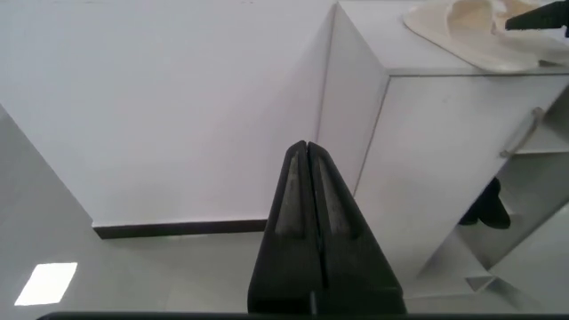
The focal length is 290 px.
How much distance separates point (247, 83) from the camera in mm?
570

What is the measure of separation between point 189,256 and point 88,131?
1.514 feet

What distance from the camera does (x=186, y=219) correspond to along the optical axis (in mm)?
882

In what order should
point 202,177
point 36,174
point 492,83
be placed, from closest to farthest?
point 492,83, point 202,177, point 36,174

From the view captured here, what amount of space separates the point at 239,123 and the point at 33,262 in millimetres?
806

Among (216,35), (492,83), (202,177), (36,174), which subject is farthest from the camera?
(36,174)

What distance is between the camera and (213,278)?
33.16 inches

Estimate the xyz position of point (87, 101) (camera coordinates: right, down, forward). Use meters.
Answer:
(-0.392, -0.125, 0.570)

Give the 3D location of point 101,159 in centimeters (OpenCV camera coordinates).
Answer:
(-43.5, -1.1, 68.3)

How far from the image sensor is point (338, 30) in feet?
1.56

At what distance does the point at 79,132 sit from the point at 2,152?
32.53 inches

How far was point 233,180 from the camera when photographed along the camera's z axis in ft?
2.56

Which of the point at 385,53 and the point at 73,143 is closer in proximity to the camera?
the point at 385,53

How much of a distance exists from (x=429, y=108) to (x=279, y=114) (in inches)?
13.07

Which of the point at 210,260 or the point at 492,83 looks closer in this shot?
the point at 492,83

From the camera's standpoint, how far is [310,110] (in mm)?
629

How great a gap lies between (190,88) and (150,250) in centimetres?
57.7

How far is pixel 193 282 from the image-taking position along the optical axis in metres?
0.84

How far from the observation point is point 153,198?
80.3cm

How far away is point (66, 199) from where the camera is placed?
1.00 meters

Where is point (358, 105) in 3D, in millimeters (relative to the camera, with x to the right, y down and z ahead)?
(109, -86, 424)

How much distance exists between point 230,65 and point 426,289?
2.639ft
